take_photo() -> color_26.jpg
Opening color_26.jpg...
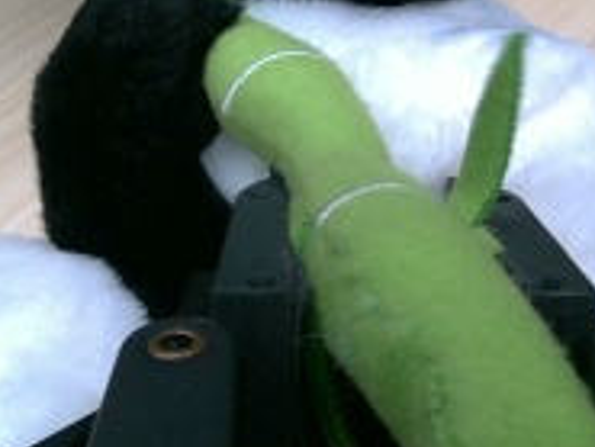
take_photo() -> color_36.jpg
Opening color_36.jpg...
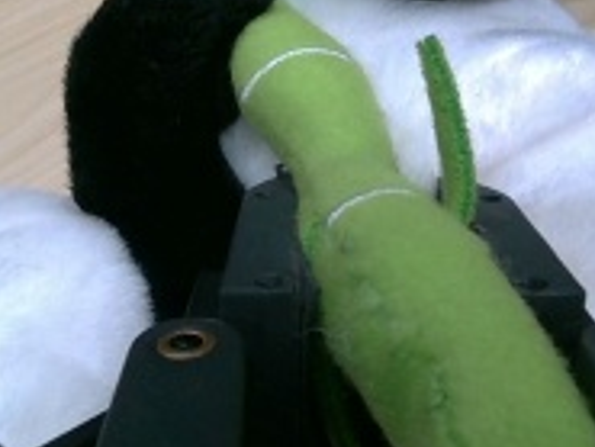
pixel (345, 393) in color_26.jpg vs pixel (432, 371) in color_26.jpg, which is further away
I think pixel (345, 393) in color_26.jpg.
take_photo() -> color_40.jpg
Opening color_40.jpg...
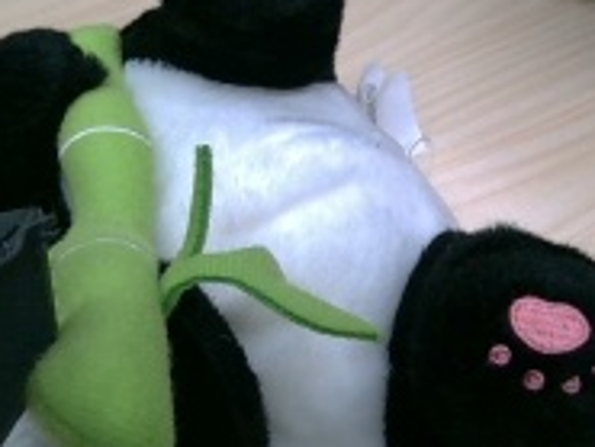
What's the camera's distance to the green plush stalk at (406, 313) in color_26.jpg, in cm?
Looks like 7.0 centimeters.
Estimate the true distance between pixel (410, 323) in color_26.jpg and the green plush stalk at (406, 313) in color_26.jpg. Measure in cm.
Roughly 0.1 centimeters.
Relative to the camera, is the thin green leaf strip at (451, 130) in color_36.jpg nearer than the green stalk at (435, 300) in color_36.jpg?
No
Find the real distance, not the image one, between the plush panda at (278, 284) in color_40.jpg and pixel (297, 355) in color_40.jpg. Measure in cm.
~1.6 centimeters
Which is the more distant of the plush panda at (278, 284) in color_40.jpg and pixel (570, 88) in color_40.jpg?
Probably pixel (570, 88) in color_40.jpg.
